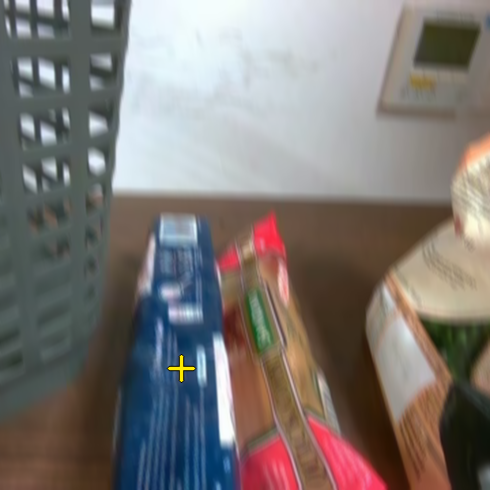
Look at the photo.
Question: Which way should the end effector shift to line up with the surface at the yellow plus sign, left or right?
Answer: Left.

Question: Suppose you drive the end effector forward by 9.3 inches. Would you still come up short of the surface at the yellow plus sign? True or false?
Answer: False.

